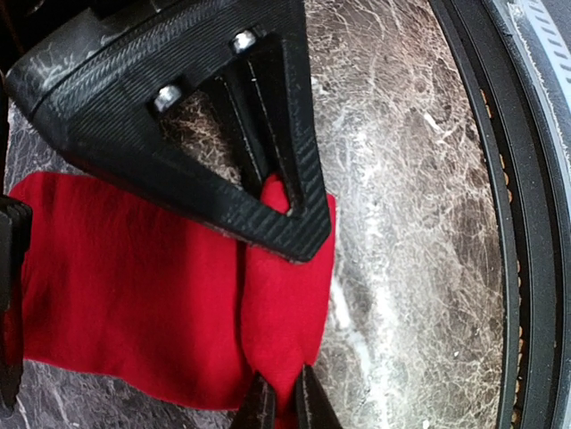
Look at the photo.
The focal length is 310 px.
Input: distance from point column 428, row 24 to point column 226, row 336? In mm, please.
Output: Just about 179 mm.
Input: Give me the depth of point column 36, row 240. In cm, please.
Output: Maybe 10.4 cm.
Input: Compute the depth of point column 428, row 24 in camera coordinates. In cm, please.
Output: 13.1 cm, roughly.
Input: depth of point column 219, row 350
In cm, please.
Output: 9.7 cm, roughly.
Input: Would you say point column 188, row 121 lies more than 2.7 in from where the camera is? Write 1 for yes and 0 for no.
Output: 1
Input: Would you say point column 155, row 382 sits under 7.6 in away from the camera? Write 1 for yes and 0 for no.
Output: 1
